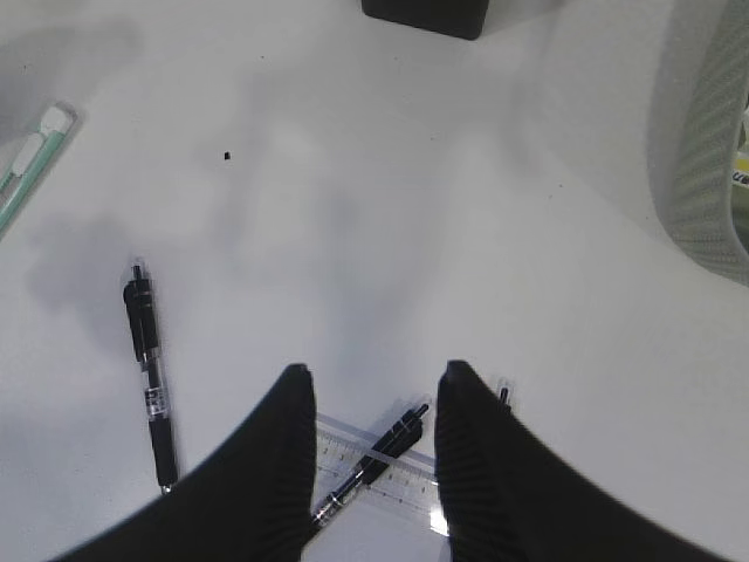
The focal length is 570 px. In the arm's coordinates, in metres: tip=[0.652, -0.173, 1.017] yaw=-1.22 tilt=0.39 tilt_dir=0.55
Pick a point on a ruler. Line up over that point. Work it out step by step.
Ruler: pixel (404, 491)
Spot straight below the gripper: (395, 284)
Offset right in the image ≈ 0.005 m
Offset up in the image ≈ -0.121 m
Image right, in the arm's axes = (cos(yaw), sin(yaw)) = (cos(-1.22), sin(-1.22)) = (0.344, -0.939)
Image up, in the arm's axes = (-sin(yaw), cos(yaw)) = (0.939, 0.344)
Move = offset right × image right + offset up × image up = 0.005 × (0.344, -0.939) + (-0.121) × (0.939, 0.344) = (-0.112, -0.046) m
Goal = tip + move = (0.652, -0.173) + (-0.112, -0.046) = (0.540, -0.219) m
Length of the move = √((-0.112)² + (-0.046)²) = 0.121 m
Lined up to begin with (within 0.02 m)? 0.121 ≥ 0.02, so no
